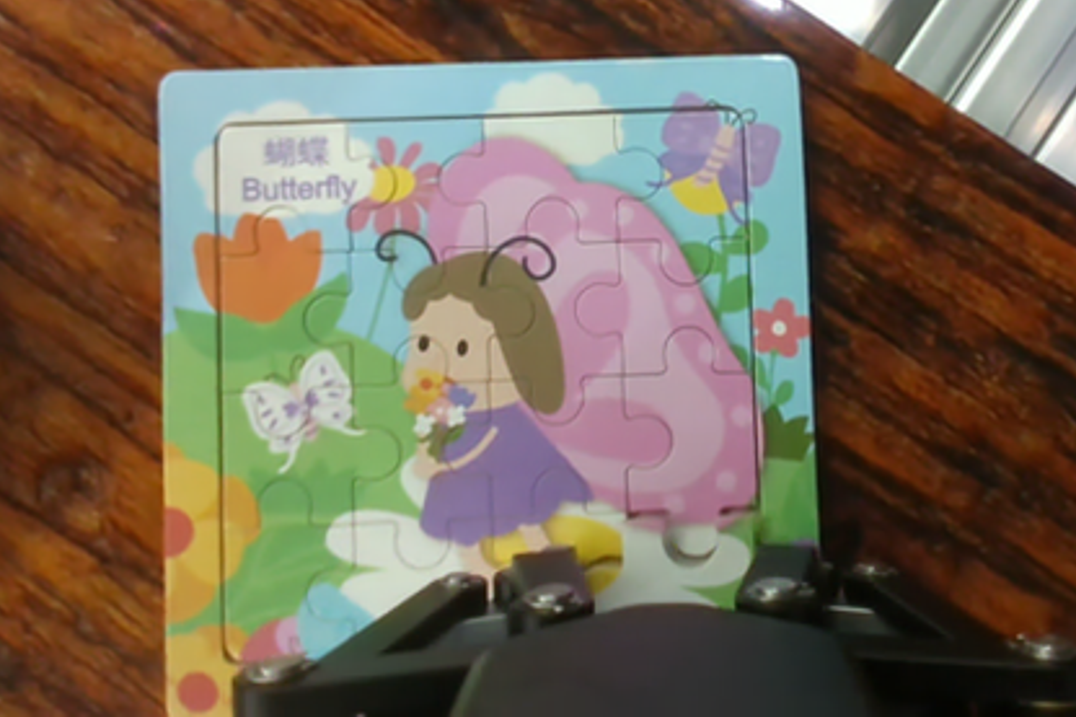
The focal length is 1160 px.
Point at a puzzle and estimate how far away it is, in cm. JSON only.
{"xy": [484, 262], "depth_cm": 27.0}
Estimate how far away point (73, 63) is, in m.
0.276
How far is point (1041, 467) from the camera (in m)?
0.275
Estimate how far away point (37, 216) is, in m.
0.274
